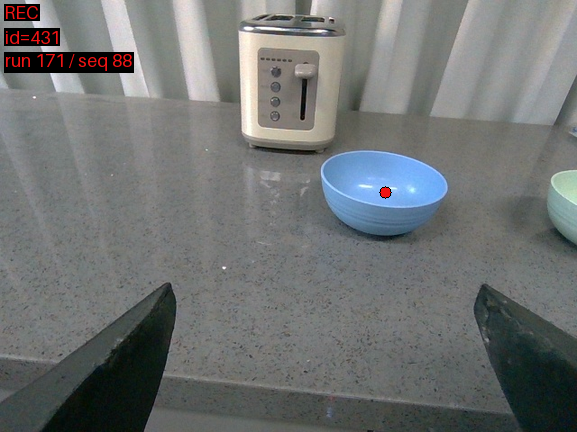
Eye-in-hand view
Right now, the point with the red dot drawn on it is 36.9 cm from the gripper tips.
